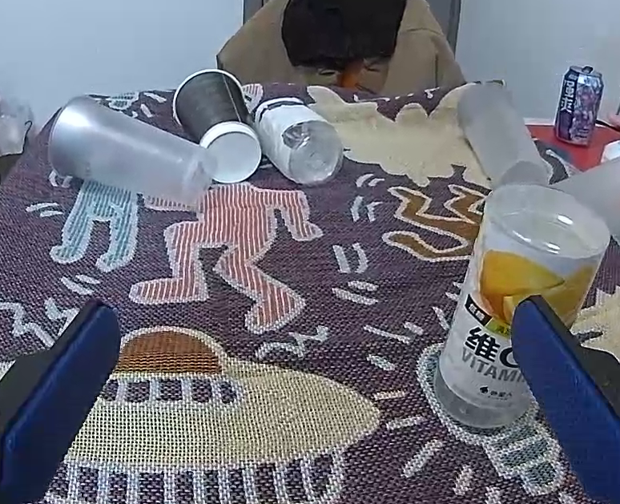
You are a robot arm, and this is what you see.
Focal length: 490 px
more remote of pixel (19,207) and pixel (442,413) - pixel (19,207)
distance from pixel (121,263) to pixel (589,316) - 14.7 in
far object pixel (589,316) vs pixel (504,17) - pixel (504,17)
